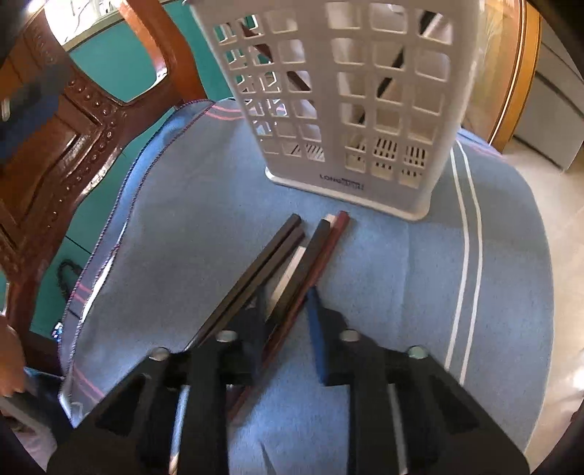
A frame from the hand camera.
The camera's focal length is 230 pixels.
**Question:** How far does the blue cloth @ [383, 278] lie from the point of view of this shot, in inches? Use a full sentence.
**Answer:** The blue cloth @ [383, 278] is at a depth of 4.9 inches.

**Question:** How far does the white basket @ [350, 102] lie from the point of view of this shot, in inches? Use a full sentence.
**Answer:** The white basket @ [350, 102] is at a depth of 3.6 inches.

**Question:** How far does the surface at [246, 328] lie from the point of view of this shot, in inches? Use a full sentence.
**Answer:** The surface at [246, 328] is at a depth of 3.5 inches.

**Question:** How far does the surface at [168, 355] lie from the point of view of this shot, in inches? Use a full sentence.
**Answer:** The surface at [168, 355] is at a depth of 2.6 inches.

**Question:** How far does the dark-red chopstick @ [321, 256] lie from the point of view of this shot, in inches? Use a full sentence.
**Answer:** The dark-red chopstick @ [321, 256] is at a depth of 5.4 inches.

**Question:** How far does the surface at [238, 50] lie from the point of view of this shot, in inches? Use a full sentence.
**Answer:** The surface at [238, 50] is at a depth of 3.4 inches.

